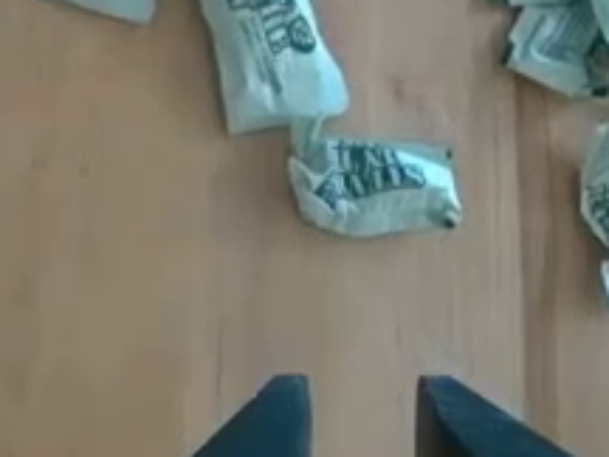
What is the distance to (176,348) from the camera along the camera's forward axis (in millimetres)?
190

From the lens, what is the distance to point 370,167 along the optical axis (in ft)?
0.694

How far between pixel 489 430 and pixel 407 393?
0.404 feet

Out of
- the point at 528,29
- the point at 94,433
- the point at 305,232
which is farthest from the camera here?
the point at 528,29

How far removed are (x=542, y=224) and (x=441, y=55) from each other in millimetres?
50

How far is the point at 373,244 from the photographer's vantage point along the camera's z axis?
0.215 m

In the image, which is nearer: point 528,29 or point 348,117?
point 348,117

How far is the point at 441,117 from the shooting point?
9.05 inches

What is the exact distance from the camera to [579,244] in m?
0.241

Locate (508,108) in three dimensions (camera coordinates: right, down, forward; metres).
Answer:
(0.053, -0.031, 0.239)

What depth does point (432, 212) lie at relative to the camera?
0.213 meters

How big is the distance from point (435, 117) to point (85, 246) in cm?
9.3

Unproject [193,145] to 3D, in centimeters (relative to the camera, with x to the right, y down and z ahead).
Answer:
(-2.4, -1.8, 20.1)

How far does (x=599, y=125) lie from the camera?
24.2cm

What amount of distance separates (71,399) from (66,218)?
1.42 inches

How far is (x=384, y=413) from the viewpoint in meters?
0.208

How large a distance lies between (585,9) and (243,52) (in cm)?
10.4

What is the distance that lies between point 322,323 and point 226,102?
5.3 cm

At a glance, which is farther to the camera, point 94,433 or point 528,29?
point 528,29

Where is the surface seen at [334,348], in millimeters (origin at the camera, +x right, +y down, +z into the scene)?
(7, 27, 205)

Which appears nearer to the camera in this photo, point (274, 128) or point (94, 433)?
point (94, 433)

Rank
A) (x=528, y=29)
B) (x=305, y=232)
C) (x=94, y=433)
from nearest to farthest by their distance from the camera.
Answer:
(x=94, y=433) → (x=305, y=232) → (x=528, y=29)

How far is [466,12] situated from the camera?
239mm
